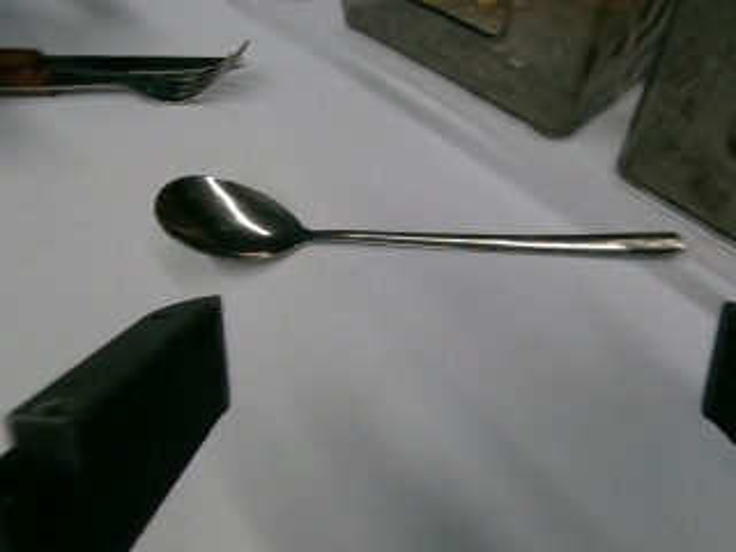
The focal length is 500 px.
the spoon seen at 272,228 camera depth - 18 cm
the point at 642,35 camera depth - 20 cm
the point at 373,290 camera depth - 17 cm
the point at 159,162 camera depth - 22 cm
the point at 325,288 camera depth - 17 cm
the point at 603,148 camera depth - 20 cm
